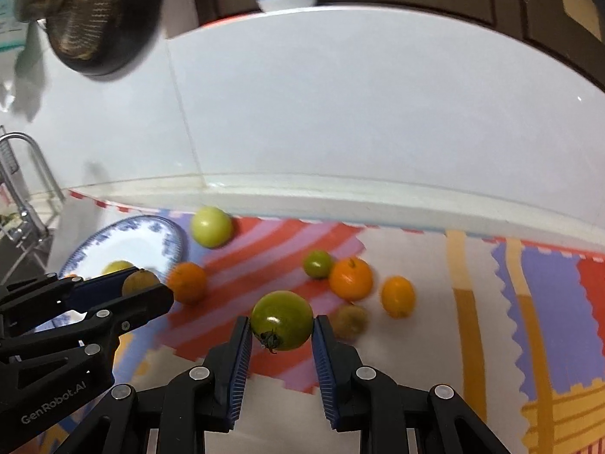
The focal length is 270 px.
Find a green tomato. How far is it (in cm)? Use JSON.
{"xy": [282, 321], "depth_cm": 10.7}
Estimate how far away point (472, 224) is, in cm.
24.6
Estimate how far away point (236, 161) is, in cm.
30.3
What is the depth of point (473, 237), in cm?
25.0
